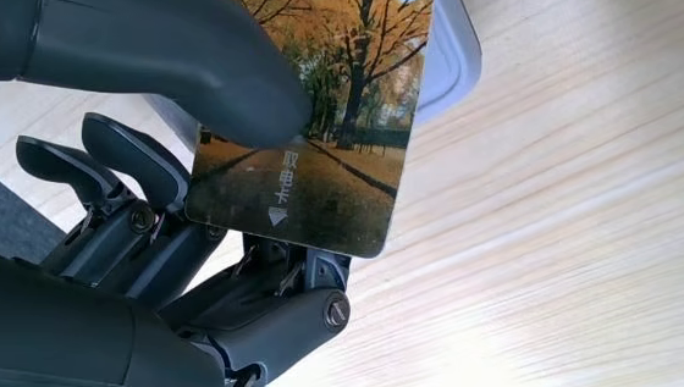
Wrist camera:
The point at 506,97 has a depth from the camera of 20.5 centimetres.
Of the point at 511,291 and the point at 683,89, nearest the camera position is the point at 683,89.
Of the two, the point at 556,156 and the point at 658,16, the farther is the point at 556,156.
